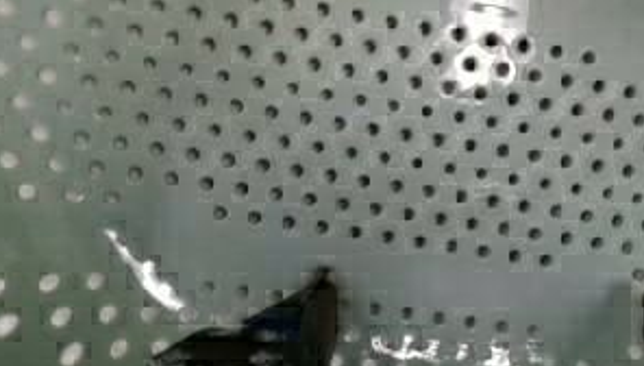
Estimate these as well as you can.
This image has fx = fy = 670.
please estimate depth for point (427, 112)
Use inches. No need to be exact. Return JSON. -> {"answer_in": 7}
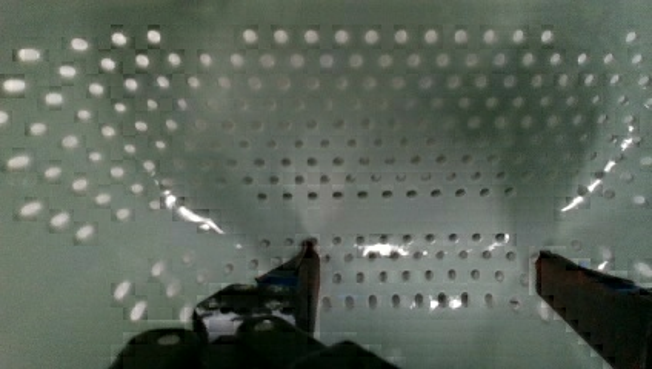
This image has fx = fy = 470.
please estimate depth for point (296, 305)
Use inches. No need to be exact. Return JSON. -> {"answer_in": 5}
